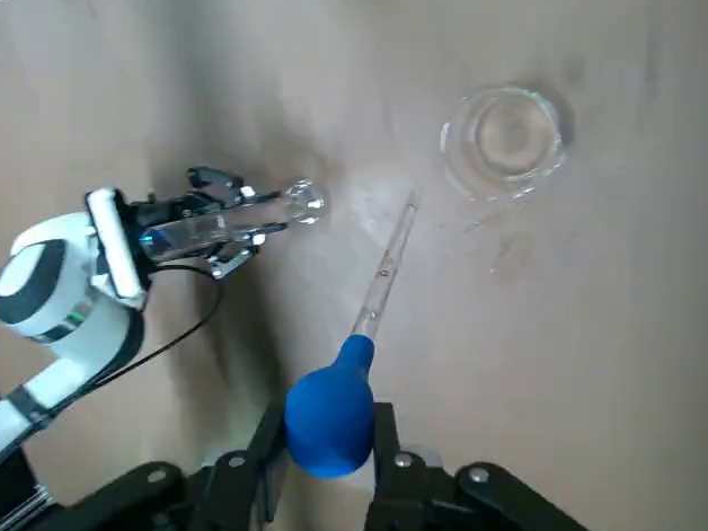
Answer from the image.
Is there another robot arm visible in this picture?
Yes, a white and black robot arm is visible on the left.

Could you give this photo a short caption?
Robots handling lab glassware

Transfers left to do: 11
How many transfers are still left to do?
11 transfers

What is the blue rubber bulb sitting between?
Two black gripper fingers

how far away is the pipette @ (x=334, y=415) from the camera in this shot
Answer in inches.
5.2 in

